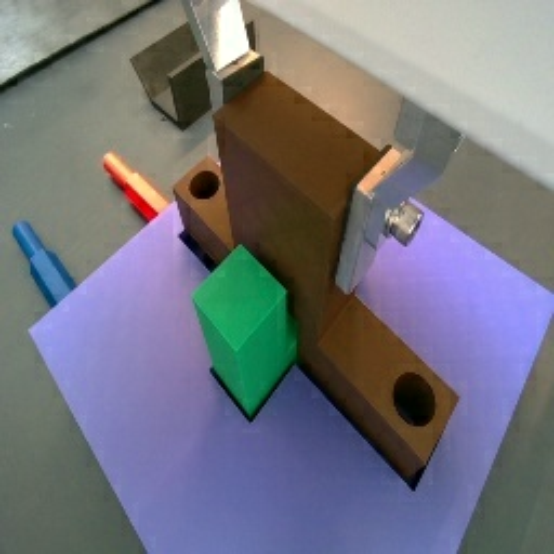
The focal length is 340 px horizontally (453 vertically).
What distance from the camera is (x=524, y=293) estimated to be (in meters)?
0.204

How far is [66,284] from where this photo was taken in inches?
10.37

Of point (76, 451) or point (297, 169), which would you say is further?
point (76, 451)

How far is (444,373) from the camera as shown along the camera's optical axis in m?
0.184

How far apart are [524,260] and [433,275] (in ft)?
0.418

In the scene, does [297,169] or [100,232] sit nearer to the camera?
[297,169]

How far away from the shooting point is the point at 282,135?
0.133 meters

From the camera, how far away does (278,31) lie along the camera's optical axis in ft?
1.550

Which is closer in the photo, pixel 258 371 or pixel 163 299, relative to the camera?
pixel 258 371

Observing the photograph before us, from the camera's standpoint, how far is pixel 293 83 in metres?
0.411

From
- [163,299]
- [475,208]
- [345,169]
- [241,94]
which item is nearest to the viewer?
[345,169]

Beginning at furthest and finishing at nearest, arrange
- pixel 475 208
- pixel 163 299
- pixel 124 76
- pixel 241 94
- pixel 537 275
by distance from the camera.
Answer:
pixel 124 76 > pixel 475 208 > pixel 537 275 > pixel 163 299 > pixel 241 94

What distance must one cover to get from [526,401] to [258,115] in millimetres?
229

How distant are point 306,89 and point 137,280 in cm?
28.2

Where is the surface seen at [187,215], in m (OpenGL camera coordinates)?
(-0.055, 0.032, -0.226)

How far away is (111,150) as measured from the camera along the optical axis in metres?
0.368

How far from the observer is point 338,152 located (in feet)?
0.419

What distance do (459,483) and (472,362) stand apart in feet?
0.170

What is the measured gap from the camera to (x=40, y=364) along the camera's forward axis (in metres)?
0.255

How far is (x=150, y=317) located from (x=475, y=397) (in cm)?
18.6

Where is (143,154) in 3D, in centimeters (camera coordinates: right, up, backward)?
(-13.6, 10.1, -36.2)

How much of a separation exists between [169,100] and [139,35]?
155 millimetres

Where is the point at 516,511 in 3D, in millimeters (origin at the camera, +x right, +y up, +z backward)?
(145, -103, -199)
